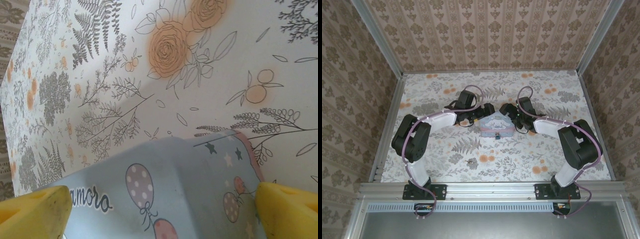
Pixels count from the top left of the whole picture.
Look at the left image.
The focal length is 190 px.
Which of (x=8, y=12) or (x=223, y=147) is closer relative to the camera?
(x=223, y=147)

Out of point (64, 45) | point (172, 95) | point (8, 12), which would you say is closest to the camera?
point (172, 95)

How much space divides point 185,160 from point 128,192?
0.089 feet

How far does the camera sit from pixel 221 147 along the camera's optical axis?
92 millimetres

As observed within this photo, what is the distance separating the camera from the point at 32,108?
39.1 cm

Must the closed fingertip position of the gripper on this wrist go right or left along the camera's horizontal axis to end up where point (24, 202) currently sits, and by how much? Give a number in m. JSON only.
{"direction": "left", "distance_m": 0.054}

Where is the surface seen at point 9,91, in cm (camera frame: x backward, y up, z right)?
(-50.9, 7.4, -40.0)

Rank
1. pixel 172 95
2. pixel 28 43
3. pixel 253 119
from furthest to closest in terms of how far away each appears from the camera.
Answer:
pixel 28 43 → pixel 172 95 → pixel 253 119

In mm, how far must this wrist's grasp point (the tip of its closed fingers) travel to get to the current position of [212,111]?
66

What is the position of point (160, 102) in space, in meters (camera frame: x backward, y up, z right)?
(-0.163, 0.014, 0.000)

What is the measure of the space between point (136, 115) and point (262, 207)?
0.413 ft

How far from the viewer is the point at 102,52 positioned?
8.50 inches

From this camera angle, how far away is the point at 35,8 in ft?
1.136

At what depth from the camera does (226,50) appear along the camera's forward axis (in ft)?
0.407

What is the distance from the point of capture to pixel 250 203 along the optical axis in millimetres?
90

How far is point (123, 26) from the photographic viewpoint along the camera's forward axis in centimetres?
19.0

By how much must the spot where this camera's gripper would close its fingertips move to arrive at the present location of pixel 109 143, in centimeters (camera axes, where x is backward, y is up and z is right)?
(-12.2, 0.8, -5.8)

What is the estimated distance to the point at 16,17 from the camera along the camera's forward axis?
1.418 feet

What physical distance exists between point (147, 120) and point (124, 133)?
0.036 meters

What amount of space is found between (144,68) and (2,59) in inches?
22.69

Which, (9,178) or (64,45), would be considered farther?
(9,178)

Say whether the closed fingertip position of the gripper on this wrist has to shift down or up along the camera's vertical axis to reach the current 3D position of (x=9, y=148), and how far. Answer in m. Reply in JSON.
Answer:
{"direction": "down", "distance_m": 0.049}

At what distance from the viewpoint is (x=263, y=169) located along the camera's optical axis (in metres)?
0.114

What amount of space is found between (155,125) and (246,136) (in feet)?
0.248

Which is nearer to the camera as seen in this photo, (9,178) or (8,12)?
(8,12)

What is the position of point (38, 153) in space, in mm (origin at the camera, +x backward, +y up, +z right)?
(-381, -68, -242)

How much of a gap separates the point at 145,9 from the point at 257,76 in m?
0.114
